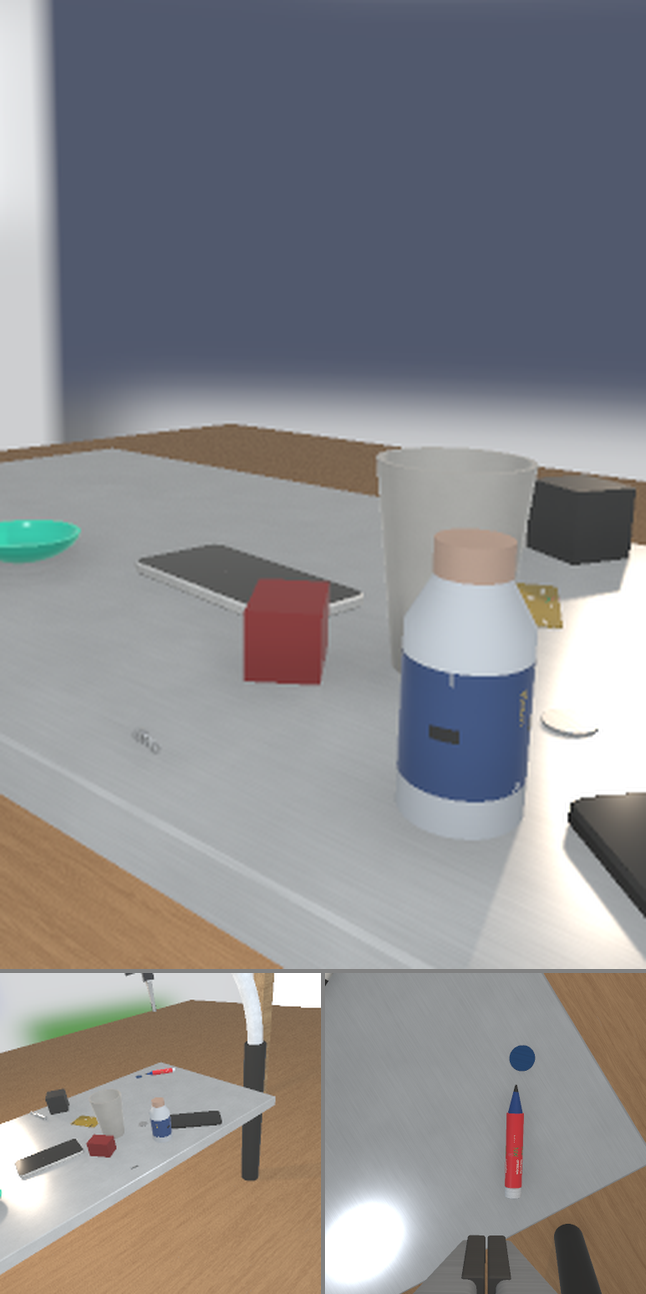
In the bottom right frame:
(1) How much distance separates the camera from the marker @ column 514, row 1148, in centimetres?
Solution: Depth: 32.7 centimetres.
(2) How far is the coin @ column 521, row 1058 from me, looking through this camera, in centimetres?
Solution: I'd estimate 32.9 centimetres.
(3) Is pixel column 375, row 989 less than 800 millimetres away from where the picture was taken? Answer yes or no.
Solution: Yes.
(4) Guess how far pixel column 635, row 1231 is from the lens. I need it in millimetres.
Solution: Its depth is about 1032 millimetres.
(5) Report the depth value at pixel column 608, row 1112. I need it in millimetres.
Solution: It's 326 millimetres away.
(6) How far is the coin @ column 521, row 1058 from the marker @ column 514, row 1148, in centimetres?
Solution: Estimated: 8.9 centimetres.
